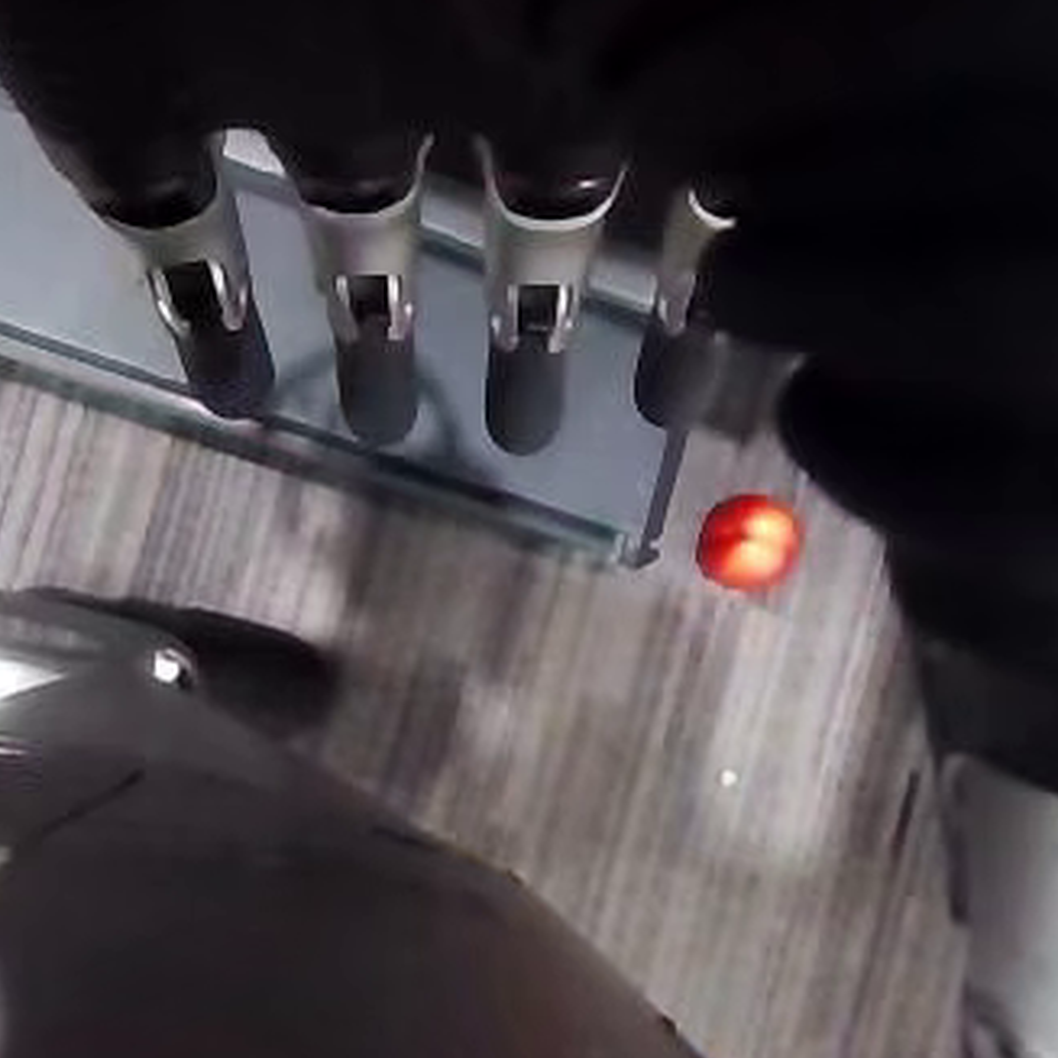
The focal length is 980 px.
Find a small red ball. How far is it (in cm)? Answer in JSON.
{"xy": [749, 548], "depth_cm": 53.6}
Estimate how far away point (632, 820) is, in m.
0.57
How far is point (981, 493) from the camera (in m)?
0.07
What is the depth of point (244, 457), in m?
0.52
